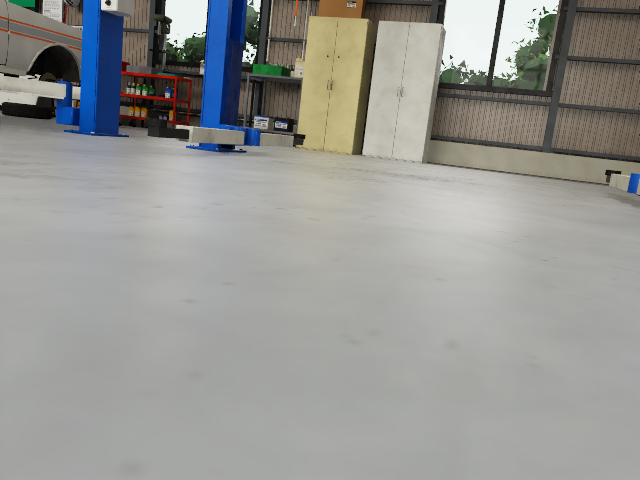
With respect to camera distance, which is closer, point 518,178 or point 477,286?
point 477,286

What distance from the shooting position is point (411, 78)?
712.4 centimetres

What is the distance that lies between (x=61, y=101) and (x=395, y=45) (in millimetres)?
4156

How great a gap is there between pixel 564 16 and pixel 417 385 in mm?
7983

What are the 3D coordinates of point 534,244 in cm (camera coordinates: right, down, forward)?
(55.9, 1.2, 146.9)

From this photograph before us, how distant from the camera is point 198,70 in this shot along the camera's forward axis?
9.05m

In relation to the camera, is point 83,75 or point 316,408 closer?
point 316,408

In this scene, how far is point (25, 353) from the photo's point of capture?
0.50 m

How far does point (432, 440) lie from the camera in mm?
427

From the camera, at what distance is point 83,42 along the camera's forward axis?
4629 mm

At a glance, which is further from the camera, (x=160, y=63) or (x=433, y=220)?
(x=160, y=63)

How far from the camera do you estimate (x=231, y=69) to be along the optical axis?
4320 millimetres

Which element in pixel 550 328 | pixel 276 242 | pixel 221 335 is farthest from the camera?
pixel 276 242

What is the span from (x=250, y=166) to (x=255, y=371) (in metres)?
2.70

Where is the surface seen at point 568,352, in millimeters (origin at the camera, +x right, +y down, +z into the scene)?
(292, 132, 661)

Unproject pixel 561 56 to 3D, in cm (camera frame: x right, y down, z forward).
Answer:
(312.3, -237.3, 728.3)

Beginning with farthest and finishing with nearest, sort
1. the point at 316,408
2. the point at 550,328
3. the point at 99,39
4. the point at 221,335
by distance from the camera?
the point at 99,39
the point at 550,328
the point at 221,335
the point at 316,408

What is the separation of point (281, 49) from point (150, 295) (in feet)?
27.62

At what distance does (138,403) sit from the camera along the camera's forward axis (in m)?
0.43

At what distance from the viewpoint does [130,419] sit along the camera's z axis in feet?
1.34

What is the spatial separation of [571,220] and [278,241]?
1.51 m

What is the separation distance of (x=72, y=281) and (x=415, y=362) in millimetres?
440

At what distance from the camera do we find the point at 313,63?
292.41 inches
